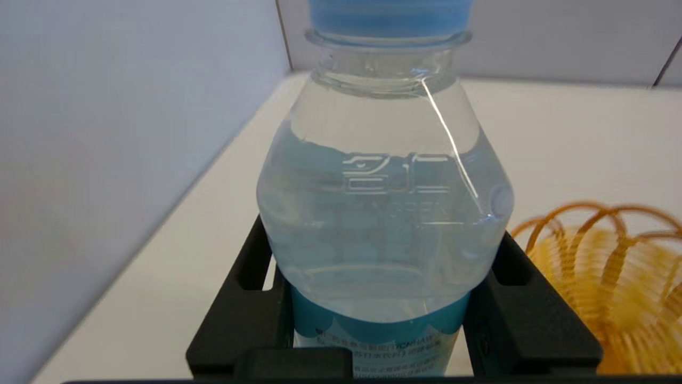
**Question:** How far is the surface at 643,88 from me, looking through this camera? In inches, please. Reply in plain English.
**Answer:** The range from the camera to the surface at 643,88 is 13.8 inches.

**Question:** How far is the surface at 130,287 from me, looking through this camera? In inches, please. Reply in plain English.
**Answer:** The range from the camera to the surface at 130,287 is 9.6 inches.

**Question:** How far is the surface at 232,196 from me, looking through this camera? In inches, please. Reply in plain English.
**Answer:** The range from the camera to the surface at 232,196 is 12.0 inches.

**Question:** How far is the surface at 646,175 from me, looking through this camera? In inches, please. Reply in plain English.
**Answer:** The range from the camera to the surface at 646,175 is 10.9 inches.

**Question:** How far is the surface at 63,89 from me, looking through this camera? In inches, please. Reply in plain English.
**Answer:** The range from the camera to the surface at 63,89 is 8.0 inches.

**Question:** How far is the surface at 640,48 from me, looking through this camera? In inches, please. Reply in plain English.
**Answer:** The range from the camera to the surface at 640,48 is 12.8 inches.

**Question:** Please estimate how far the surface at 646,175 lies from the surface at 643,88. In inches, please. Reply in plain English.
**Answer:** The segment joining the surface at 646,175 and the surface at 643,88 has a length of 5.4 inches.

